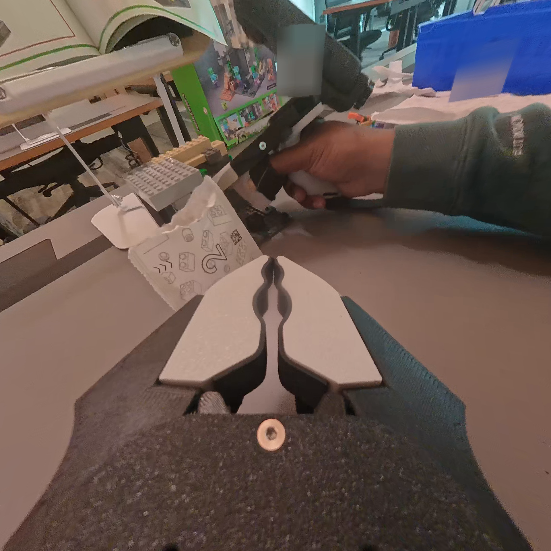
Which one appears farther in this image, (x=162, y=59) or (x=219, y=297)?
(x=162, y=59)

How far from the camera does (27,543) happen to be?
3.8 cm

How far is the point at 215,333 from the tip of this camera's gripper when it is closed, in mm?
74

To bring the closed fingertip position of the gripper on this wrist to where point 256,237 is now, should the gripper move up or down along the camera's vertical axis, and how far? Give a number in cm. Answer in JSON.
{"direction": "up", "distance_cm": 3.5}

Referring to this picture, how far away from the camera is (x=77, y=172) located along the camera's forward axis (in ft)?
5.621

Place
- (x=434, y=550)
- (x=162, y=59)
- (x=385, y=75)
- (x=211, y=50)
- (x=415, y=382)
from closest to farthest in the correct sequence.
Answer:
(x=434, y=550) < (x=415, y=382) < (x=162, y=59) < (x=211, y=50) < (x=385, y=75)

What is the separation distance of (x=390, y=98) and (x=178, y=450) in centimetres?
67.8

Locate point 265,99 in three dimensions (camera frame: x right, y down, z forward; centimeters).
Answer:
(-2.3, -38.1, 50.0)

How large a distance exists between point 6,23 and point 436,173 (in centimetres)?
40.9

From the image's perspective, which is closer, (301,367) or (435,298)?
(301,367)

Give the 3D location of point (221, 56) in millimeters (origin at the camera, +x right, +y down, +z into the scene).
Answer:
(-96, -388, 410)

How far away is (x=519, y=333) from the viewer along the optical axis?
158mm

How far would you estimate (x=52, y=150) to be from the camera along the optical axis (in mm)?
1103

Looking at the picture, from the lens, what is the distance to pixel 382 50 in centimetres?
388.5

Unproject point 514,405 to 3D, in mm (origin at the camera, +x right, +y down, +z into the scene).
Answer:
(139, 75, 134)

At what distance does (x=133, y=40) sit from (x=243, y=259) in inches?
11.77

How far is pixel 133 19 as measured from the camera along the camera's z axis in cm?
23.4

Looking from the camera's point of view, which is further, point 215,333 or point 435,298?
point 435,298

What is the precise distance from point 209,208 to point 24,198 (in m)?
3.811

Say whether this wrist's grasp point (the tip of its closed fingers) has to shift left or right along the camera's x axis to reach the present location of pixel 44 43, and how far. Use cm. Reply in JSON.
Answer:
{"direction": "left", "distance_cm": 22.4}

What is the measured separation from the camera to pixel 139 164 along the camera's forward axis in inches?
91.54

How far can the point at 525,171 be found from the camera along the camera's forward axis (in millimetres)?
167

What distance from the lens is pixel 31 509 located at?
0.479 ft

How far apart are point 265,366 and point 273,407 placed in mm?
98

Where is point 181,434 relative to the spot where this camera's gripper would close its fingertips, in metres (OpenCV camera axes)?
(-0.018, 0.043, -0.095)

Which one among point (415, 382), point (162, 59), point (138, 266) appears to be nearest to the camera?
point (415, 382)

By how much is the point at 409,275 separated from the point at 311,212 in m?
0.138
